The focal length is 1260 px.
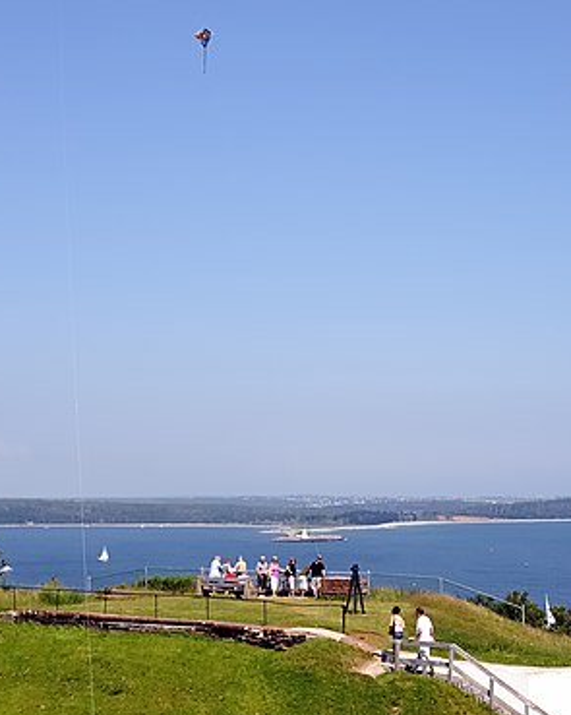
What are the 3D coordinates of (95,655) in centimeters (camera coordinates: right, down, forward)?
(-433, 685, 2865)

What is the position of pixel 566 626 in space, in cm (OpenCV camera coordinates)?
(1411, 1358, 6222)

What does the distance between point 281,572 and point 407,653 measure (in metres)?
9.66

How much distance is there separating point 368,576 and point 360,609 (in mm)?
2863

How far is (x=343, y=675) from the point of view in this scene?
87.9 feet

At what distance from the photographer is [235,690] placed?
26.6 metres

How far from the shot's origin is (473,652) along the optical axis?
32860mm

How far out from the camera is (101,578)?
115ft

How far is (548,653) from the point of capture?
3351 cm

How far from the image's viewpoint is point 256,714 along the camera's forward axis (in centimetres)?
2563

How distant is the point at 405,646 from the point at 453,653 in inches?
58.1

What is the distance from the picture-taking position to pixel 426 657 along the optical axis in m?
27.5

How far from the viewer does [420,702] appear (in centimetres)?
2544

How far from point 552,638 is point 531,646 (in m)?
4.48

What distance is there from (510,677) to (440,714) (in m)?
4.56

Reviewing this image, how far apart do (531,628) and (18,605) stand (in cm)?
1724

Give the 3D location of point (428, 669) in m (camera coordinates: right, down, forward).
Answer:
(3.15, 6.89, 27.33)

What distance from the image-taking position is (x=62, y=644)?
29.6 metres
